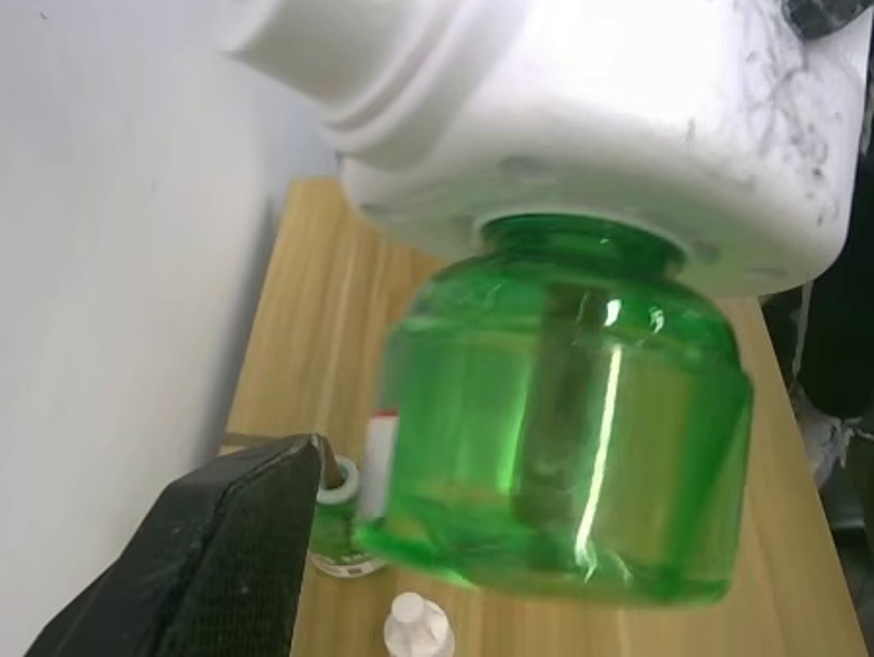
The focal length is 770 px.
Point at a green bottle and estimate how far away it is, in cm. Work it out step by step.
Pixel: (556, 451)
Opposite edges: (538, 593), (585, 219)
Size in the image = sqrt((585 - 538)^2 + (593 - 219)^2) = 377 px
Actual size: about 4.2 cm
Depth = focal length * actual size / size in the image = 770 * 4.2 / 377 = 8.6 cm
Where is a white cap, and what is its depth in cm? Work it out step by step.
Pixel: (418, 630)
Opposite edges: (385, 635), (453, 635)
Size in the image = 453 - 385 = 68 px
Actual size: about 2.6 cm
Depth = focal length * actual size / size in the image = 770 * 2.6 / 68 = 29.4 cm
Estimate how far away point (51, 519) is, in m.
0.259
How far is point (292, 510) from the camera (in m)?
0.091
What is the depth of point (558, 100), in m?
0.068
